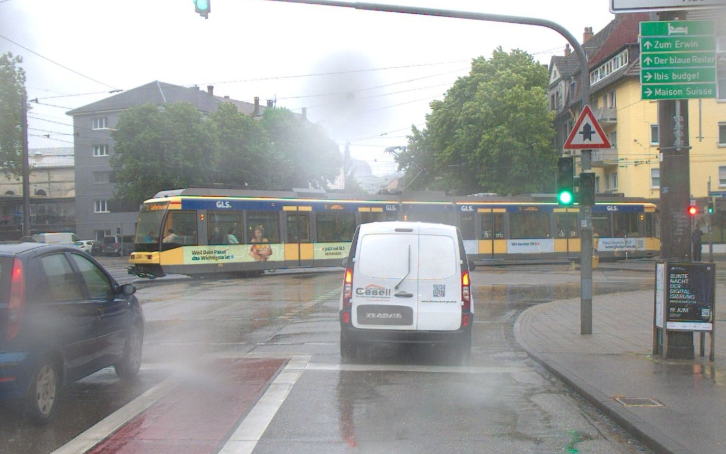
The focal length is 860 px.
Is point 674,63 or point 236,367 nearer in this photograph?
point 236,367

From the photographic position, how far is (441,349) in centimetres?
1061

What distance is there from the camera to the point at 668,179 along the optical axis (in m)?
11.5

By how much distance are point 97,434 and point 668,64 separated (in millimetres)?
8452

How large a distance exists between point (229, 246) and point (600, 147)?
2066cm

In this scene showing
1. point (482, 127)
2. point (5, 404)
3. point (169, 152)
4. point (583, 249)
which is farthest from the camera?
point (169, 152)

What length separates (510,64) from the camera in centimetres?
1188

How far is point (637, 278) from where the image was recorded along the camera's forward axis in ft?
37.9

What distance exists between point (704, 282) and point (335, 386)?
5131 millimetres

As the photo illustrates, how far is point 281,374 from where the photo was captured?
33.0 feet

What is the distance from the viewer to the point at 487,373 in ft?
34.1

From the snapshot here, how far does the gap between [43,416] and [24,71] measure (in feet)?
256

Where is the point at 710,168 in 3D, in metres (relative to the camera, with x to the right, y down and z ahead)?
(4.68, -0.74, 11.29)

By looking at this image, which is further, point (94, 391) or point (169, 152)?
point (169, 152)

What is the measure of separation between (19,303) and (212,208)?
2573 centimetres

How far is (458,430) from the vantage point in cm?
1041

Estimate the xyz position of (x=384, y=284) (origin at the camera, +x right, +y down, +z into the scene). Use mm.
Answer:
(266, 688, 10689)

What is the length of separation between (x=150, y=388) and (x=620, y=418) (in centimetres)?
474

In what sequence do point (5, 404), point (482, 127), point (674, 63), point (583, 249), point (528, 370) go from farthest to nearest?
point (482, 127) > point (583, 249) > point (674, 63) > point (528, 370) > point (5, 404)

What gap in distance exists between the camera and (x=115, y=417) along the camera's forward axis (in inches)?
293

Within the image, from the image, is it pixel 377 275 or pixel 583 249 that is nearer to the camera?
pixel 377 275

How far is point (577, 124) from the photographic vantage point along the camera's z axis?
47.7ft

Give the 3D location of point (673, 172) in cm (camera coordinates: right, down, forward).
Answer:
(425, -71, 1150)
